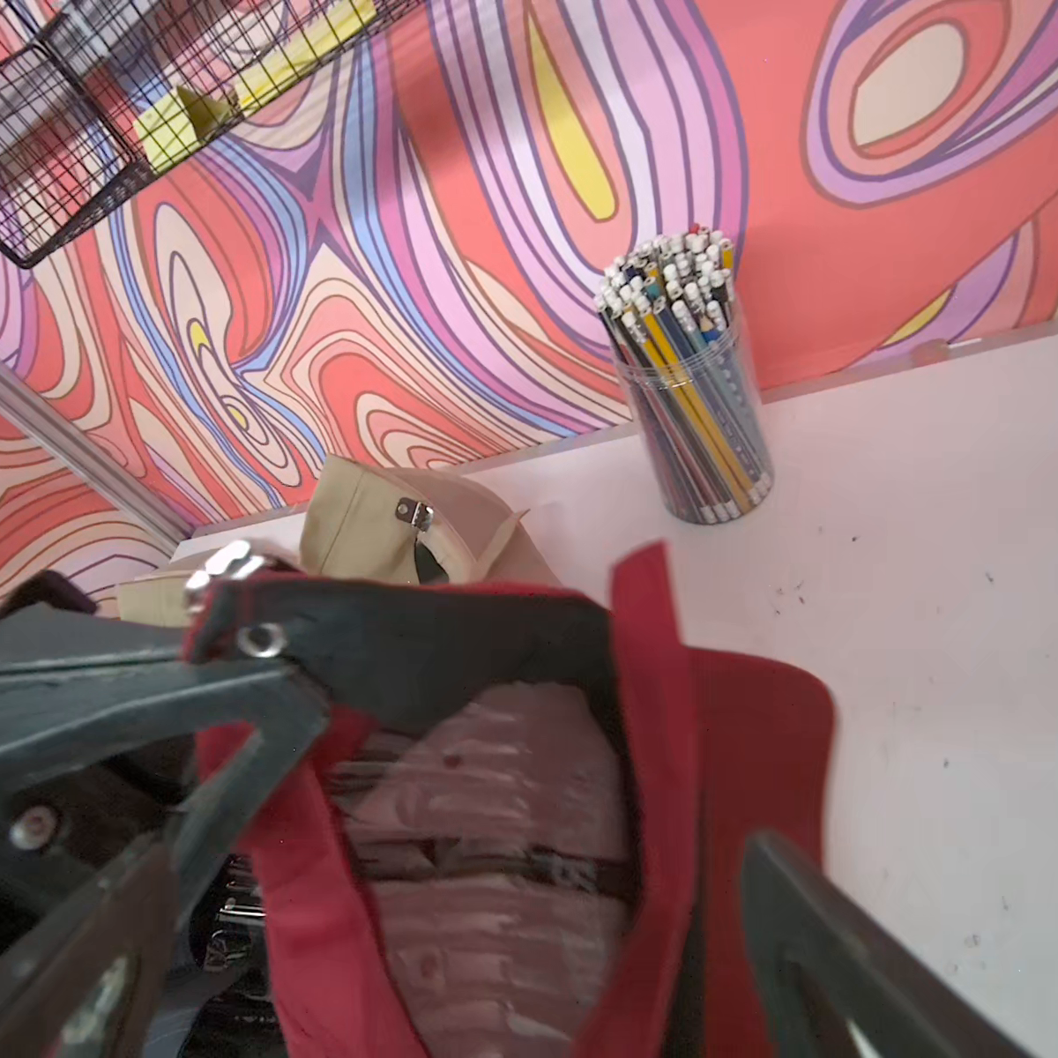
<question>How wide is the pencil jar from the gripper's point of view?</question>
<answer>7.9 cm</answer>
